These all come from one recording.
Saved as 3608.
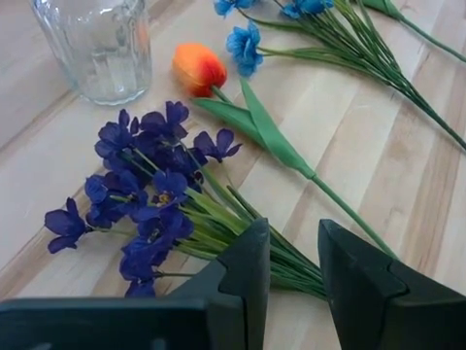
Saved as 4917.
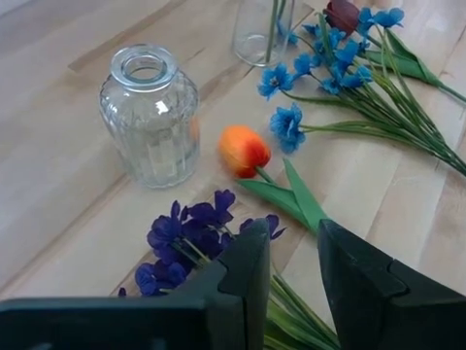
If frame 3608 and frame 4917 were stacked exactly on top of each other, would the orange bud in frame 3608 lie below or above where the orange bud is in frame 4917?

Above.

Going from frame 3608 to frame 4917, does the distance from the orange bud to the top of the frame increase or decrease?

Increase.

